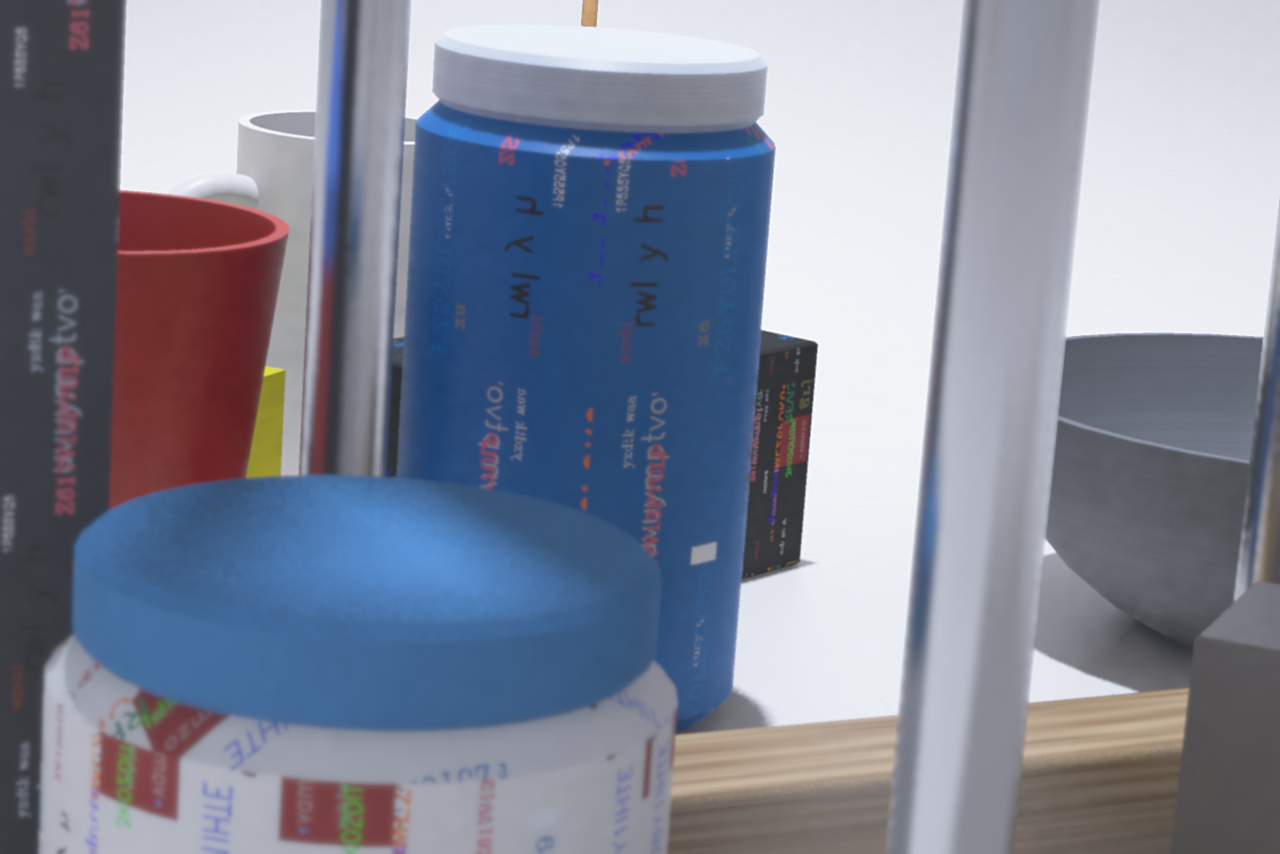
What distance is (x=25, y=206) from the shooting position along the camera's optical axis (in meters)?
0.454

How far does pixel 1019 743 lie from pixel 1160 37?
2192mm

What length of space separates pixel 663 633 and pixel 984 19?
31.8 cm

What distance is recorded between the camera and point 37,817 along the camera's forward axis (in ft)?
1.560

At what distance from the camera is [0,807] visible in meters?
0.474

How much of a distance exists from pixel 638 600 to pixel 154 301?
0.881ft

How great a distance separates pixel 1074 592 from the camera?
0.857 m

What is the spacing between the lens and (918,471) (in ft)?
3.232

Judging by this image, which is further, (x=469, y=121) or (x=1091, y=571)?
(x=1091, y=571)

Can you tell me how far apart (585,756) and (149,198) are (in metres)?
0.359

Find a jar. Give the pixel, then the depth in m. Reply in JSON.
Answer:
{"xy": [357, 676], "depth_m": 0.407}

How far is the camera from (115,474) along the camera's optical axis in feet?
2.247

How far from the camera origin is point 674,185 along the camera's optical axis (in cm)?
67.1

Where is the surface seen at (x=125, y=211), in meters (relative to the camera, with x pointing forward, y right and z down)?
(0.749, -0.122, -0.051)

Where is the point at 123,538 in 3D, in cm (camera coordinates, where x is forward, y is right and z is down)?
(43.9, -7.2, 1.6)

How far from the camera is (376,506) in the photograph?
18.34 inches

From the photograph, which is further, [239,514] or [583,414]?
[583,414]

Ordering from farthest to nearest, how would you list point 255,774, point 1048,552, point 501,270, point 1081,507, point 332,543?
point 1048,552 > point 1081,507 > point 501,270 > point 332,543 > point 255,774
